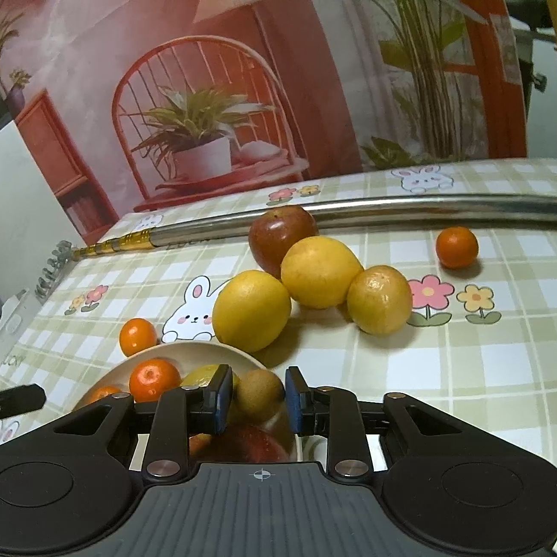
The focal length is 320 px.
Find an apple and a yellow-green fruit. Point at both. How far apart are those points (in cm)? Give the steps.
Apple: pixel (278, 229), depth ≈ 26.8 cm
Yellow-green fruit: pixel (252, 308), depth ≈ 22.0 cm
Difference in the image plane ≈ 6.9 cm
Depth difference = 26.8 - 22.0 = 4.8 cm
Distance = √(difference in the image plane² + depth difference²) = √(6.9² + 4.8²) = 8.4 cm
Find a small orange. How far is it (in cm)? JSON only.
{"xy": [457, 244], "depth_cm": 21.6}
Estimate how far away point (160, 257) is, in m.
0.425
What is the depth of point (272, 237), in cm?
26.9
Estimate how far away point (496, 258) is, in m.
0.222
